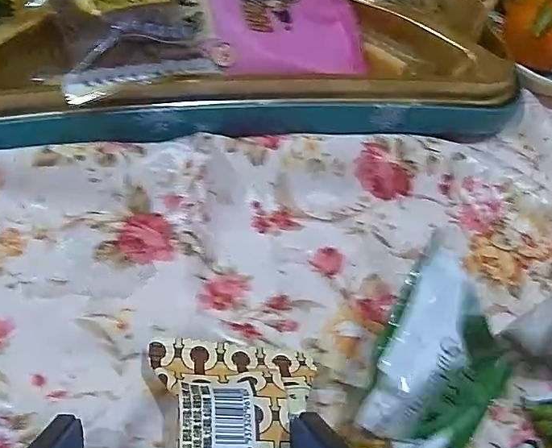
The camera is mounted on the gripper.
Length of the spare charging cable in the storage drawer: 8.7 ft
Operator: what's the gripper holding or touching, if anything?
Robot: Can't tell for sure; a patterned packet with a barcode is between the fingertips
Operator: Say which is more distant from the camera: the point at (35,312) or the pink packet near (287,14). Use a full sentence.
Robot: Between the pink packet near (287,14) and the point at (35,312), the one that lies farther from the camera is the pink packet near (287,14).
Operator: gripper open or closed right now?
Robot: Looks open
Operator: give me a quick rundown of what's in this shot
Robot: A flowered cloth with a patterned barcoded packet and a green-and-white packet on it, a gold tray holding a pink packet and other packaging behind, and dark gripper tips at the bottom edge.
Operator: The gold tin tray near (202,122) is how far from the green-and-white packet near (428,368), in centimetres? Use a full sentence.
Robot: A straight line from the green-and-white packet near (428,368) to the gold tin tray near (202,122) would be 13.1 centimeters long.
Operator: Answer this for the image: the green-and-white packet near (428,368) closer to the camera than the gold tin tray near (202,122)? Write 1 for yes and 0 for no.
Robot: 1
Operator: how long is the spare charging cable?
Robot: The spare charging cable is 8.7 ft long.
